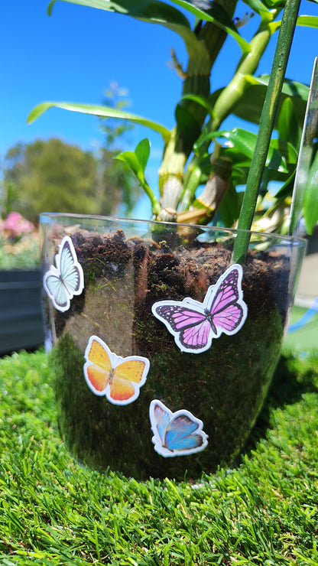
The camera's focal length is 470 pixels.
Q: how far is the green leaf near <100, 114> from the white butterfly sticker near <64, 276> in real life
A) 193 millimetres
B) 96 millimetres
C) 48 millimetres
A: B)
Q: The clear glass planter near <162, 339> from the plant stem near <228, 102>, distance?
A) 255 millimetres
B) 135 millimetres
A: B)
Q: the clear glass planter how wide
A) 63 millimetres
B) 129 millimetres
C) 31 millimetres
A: B)
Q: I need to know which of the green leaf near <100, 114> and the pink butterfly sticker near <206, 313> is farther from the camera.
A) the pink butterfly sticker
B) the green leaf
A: B)
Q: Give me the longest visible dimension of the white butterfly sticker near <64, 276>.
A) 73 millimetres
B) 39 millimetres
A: B)
